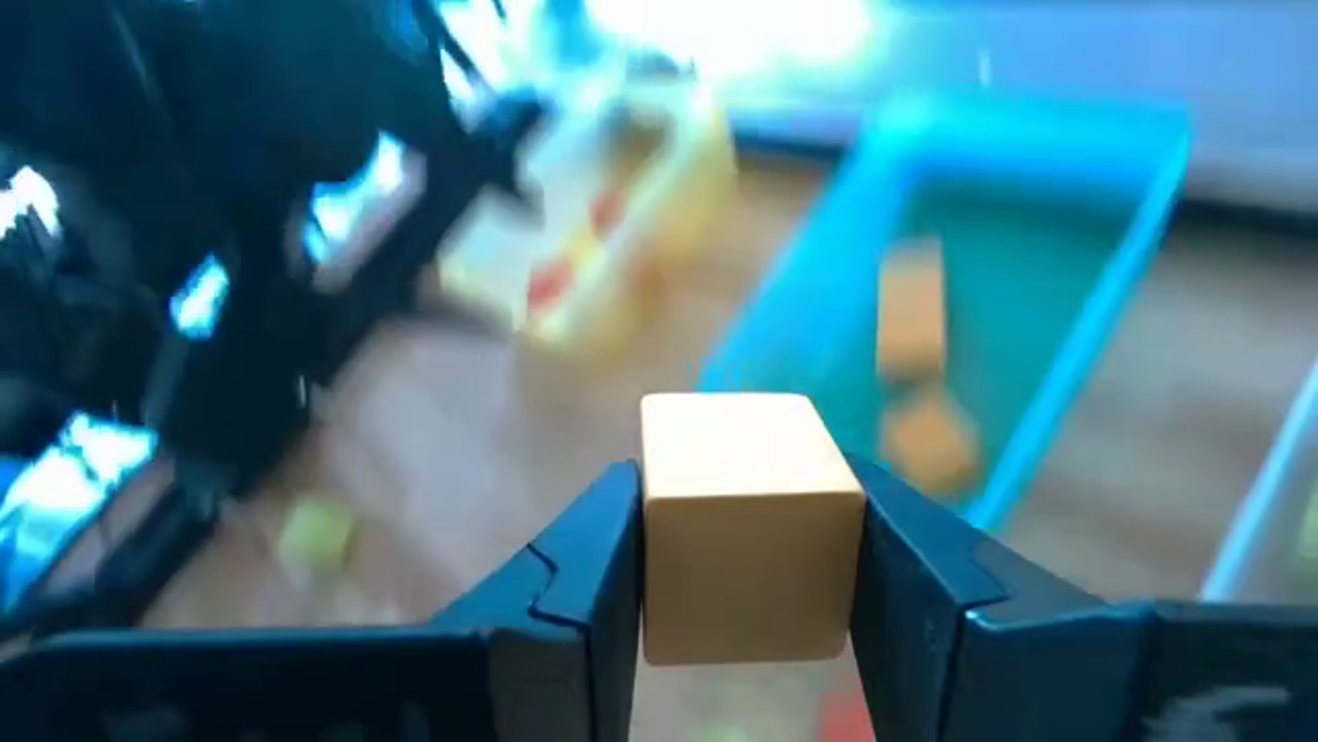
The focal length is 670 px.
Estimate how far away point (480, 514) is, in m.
0.407
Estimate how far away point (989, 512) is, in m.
0.225
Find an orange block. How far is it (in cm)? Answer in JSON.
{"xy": [913, 310], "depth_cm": 31.4}
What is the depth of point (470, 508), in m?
0.413
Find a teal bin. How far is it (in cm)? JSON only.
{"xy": [1036, 182], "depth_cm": 31.0}
